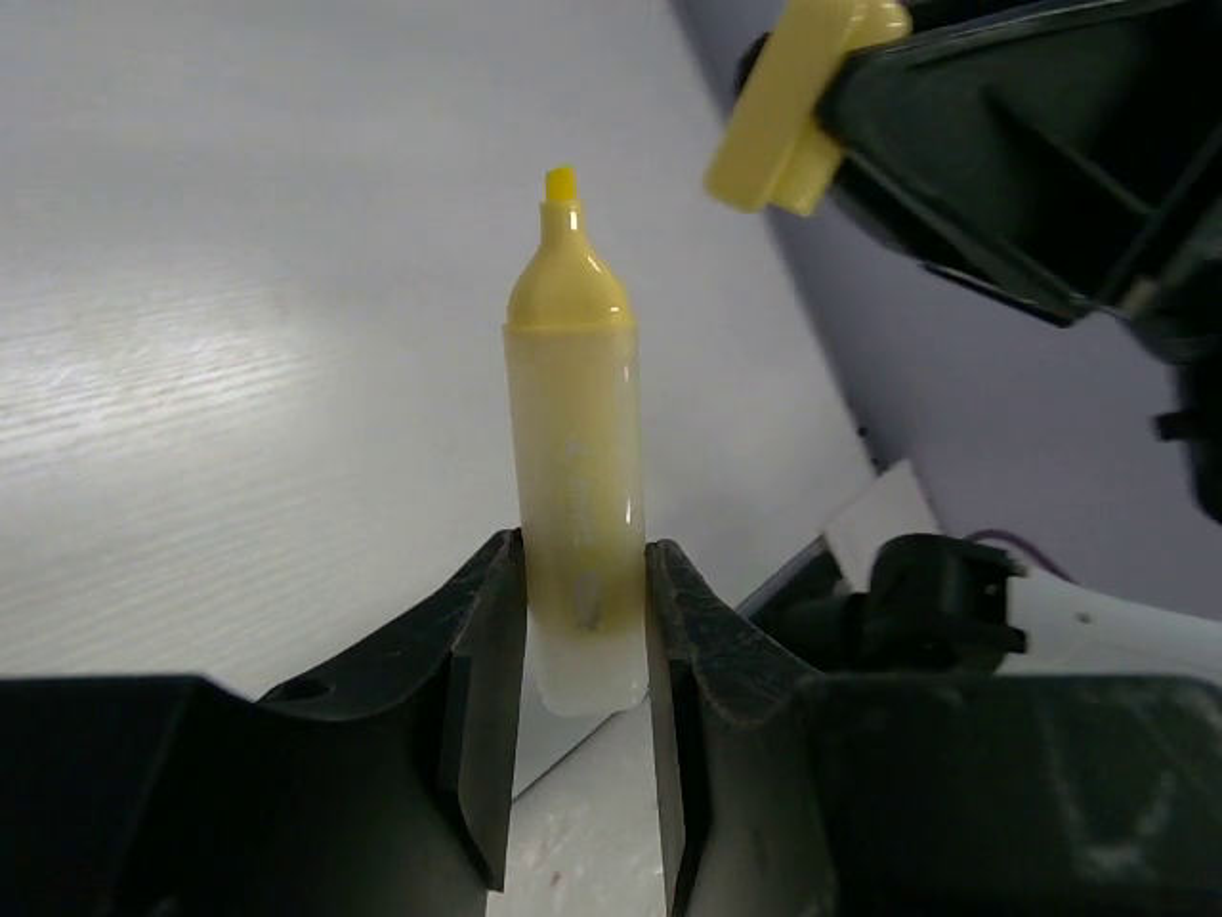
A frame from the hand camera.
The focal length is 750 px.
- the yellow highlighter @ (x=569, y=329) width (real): 2 cm
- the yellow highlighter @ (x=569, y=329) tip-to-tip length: 11 cm
